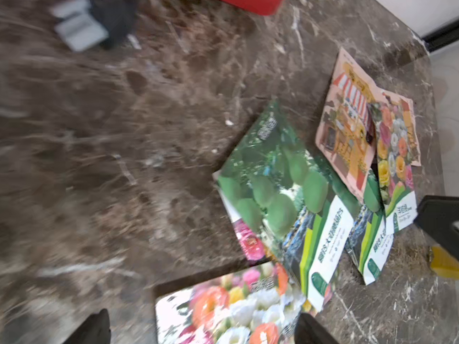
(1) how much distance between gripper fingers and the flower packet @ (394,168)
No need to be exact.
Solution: Approximately 16 in.
